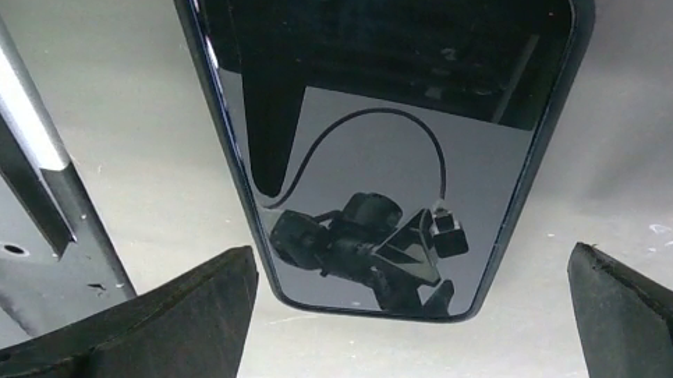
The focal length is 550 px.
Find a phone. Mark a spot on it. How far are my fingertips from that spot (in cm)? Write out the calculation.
Where the fingertips would meet: at (409, 259), depth ≈ 14.9 cm
Phone: at (388, 62), depth ≈ 10.6 cm
Forward = object depth − fingertip depth = 10.6 − 14.9 = -4.3 cm
Right of the fingertips ≈ -0.4 cm
Down from the fingertips ≈ -4.4 cm
Distance = √(forward² + right² + down²) = √((-4.3)² + (-0.4)² + (-4.4)²) = 6.2 cm
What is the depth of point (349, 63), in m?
0.107
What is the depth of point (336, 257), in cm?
17.1
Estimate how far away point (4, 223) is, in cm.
18.2
